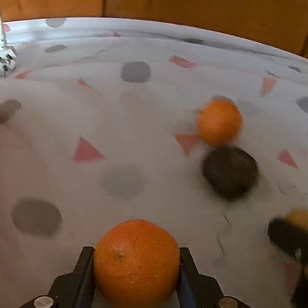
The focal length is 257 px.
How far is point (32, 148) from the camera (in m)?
0.174
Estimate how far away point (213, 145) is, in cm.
20.0
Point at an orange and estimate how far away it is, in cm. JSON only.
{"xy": [136, 264], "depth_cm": 9.6}
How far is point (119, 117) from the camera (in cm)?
21.0
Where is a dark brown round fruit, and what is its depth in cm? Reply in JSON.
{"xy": [228, 171], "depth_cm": 16.0}
